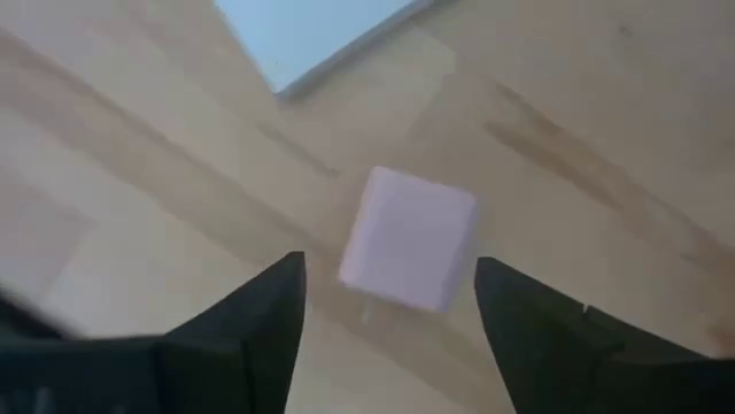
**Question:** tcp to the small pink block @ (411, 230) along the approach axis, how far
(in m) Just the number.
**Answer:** 0.024

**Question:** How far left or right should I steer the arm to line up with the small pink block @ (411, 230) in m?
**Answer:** right: 0.005

